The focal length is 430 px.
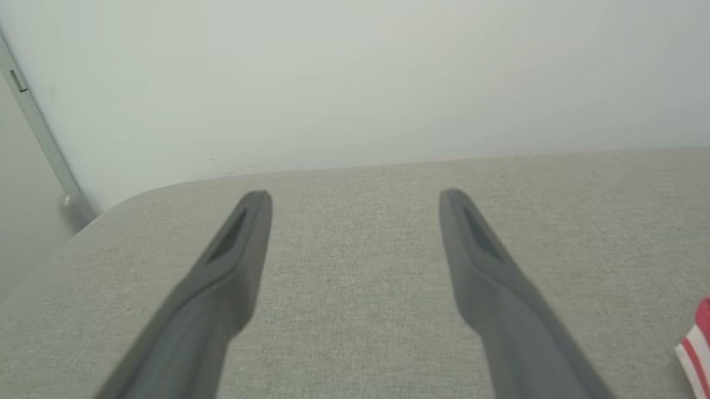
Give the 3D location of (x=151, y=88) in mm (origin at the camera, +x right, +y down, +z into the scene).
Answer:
(-324, -179, 676)

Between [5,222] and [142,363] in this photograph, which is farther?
[5,222]

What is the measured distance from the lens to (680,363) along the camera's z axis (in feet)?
0.706

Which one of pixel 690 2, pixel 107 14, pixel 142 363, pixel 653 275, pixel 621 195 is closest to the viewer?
pixel 142 363

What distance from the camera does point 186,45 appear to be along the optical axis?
2.061 feet

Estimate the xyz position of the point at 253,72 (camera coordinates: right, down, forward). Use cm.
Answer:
(-15.3, -19.3, 63.6)

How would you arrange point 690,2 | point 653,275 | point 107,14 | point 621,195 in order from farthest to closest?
point 107,14, point 690,2, point 621,195, point 653,275

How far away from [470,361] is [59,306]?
315mm

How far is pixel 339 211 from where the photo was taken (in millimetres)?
397

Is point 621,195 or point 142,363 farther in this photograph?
point 621,195

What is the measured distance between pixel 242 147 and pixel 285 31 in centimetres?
21.0

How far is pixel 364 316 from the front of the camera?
0.277 meters

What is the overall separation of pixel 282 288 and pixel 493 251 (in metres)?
0.245

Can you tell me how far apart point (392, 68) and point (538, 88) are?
210mm

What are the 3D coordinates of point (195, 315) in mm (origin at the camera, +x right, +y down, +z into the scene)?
(-27, 19, 74)

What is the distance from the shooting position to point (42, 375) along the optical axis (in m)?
0.283

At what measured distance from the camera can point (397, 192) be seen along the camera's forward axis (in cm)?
41.3

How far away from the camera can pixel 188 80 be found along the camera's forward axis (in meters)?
0.658

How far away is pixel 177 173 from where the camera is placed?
759 millimetres

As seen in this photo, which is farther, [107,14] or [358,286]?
[107,14]

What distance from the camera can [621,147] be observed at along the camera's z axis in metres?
0.609

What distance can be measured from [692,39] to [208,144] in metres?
0.731

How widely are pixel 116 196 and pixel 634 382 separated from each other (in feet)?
2.777
